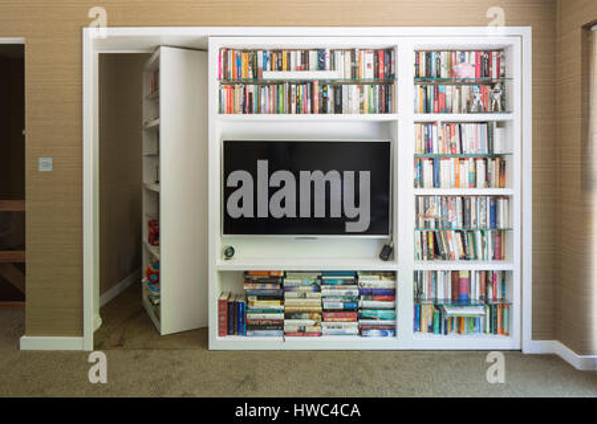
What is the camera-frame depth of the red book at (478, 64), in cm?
334.6
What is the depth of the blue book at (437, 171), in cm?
333.8
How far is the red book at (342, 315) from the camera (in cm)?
334.4
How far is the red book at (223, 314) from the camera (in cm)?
332.0
